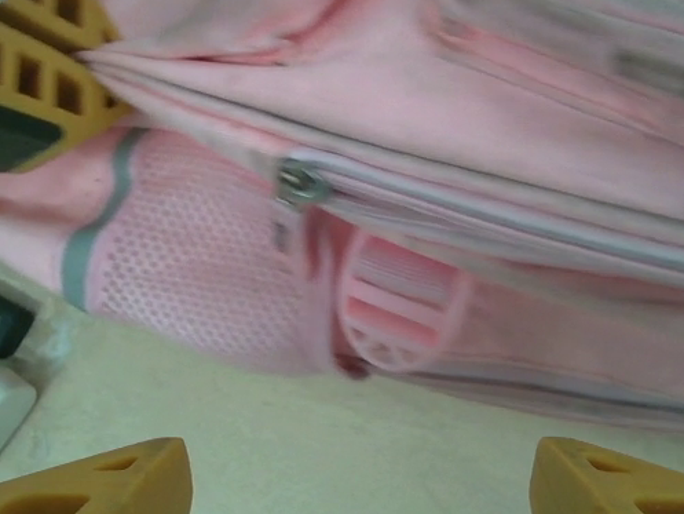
Prompt: I'd like to know which is nearer the camera: the pink rubber tag near (401, 305) or the spot at (416, 509).
Response: pink rubber tag near (401, 305)

Prompt: Now determine: the bag near (567, 148) or the spot at (112, 312), which is farther from the camera?
Response: spot at (112, 312)

Prompt: As seen in the photo, which lies farther from the camera: the spot at (442, 314) or the spot at (442, 420)?
Response: spot at (442, 420)

Prompt: camera to the spot at (10, 495) distance pls
I need it in centimetres. Leave out the unit.
Response: 7.2

